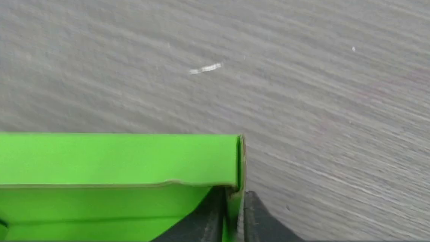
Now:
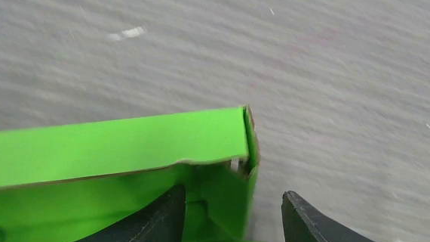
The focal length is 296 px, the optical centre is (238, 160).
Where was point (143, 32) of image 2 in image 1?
[220, 67]
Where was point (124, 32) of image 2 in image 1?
[203, 68]
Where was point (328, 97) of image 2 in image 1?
[408, 147]
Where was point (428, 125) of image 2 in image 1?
out of view
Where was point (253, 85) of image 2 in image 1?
[324, 128]
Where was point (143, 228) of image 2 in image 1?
on the gripper
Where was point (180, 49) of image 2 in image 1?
[254, 86]
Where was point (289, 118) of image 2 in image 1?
[359, 166]
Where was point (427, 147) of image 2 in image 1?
out of view
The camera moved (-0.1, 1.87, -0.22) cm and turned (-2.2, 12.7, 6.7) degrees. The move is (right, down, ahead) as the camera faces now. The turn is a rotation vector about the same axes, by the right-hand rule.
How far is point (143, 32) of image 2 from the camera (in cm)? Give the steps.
In image 1: (220, 67)
Lens distortion: small
Without the rotation = (220, 67) rotated by (2.2, -12.7, -6.7) degrees = (139, 57)
Disparity in y = 57 - 32 = 25 px
Pixels from centre = 57 - 160 = -103 px
Depth = (focal length * move down - pixels from centre * move ahead) / disparity = (296 * 1.87 - (-103) * (-0.22)) / 25 = (553.52 - 22.66) / 25 = 530.86 / 25 = 21.2 cm
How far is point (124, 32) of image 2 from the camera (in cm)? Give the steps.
In image 1: (203, 68)
Lens distortion: small
Without the rotation = (203, 68) rotated by (2.2, -12.7, -6.7) degrees = (120, 59)
Disparity in y = 59 - 32 = 27 px
Pixels from centre = 59 - 160 = -101 px
Depth = (focal length * move down - pixels from centre * move ahead) / disparity = (296 * 1.87 - (-101) * (-0.22)) / 27 = (553.52 - 22.22) / 27 = 531.3 / 27 = 19.7 cm
